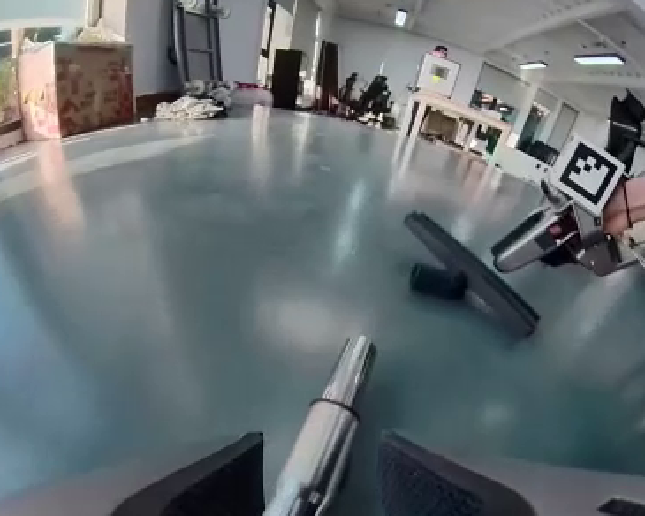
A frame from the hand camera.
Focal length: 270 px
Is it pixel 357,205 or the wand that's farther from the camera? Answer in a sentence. Pixel 357,205 is the more distant one.
